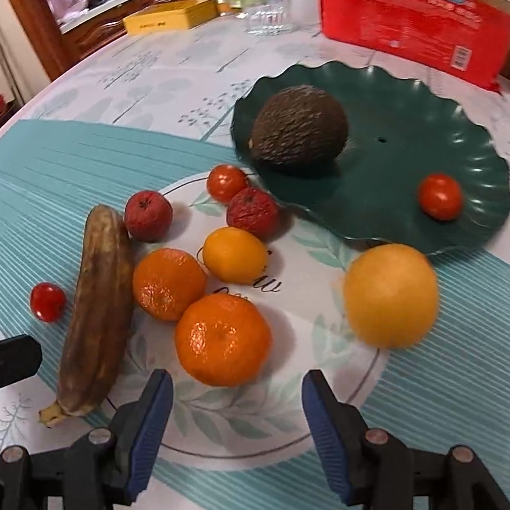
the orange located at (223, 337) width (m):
0.044
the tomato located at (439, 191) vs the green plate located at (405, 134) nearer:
tomato
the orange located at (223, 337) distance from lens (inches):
5.4
